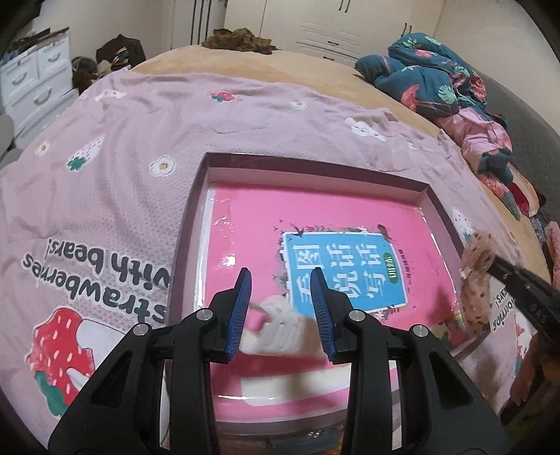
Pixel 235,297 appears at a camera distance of 0.09 m.
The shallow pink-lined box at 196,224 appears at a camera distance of 0.17 m.
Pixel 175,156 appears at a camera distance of 0.23 m.
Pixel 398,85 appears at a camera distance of 0.78 m.
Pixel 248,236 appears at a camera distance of 0.19 m.
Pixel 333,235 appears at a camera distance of 0.21 m.
